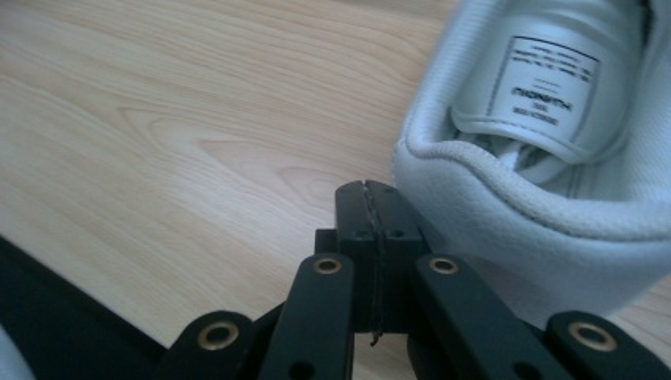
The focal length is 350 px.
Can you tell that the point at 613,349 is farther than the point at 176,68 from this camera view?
No

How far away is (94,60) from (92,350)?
0.213 metres

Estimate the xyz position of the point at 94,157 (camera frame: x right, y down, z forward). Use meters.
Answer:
(-0.152, -0.020, 0.217)

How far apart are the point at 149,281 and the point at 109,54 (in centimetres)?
19.1

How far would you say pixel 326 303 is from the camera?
2.42 inches

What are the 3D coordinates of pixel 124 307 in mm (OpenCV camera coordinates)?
(-105, 59, 170)

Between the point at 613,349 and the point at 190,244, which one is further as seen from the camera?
the point at 190,244

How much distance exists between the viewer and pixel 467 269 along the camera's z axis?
7.1cm

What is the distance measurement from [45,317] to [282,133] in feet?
0.509

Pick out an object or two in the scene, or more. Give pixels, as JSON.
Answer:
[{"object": "loose white sneaker", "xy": [546, 197]}]

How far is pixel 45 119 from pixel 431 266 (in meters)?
0.283

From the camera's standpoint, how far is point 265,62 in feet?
0.799

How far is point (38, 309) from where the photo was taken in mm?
173

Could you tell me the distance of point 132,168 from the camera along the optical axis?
0.689ft

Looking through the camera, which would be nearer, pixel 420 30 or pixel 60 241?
pixel 60 241

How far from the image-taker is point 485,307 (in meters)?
0.059

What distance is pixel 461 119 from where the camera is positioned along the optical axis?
0.158m

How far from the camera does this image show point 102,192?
204 millimetres
